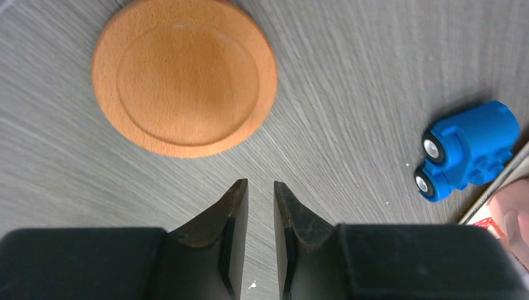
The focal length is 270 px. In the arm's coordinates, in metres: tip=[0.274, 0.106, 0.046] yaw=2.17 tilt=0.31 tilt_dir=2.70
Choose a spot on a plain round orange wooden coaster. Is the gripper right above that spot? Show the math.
Plain round orange wooden coaster: pixel (184, 70)
Where the gripper would land: (244, 141)
Offset right in the image ≈ -0.028 m
Offset up in the image ≈ 0.056 m
Image right, in the arm's axes = (cos(yaw), sin(yaw)) = (cos(2.17), sin(2.17)) = (-0.564, 0.826)
Image up, in the arm's axes = (-sin(yaw), cos(yaw)) = (-0.826, -0.564)
Move = offset right · image right + offset up · image up = -0.028 · (-0.564, 0.826) + 0.056 · (-0.826, -0.564) = (-0.030, -0.055) m
Target = tip + move = (0.274, 0.106) + (-0.030, -0.055) = (0.244, 0.051) m
Length of the move = √((-0.030)² + (-0.055)²) = 0.063 m
Lined up (within 0.02 m)? 0.063 ≥ 0.02, so no
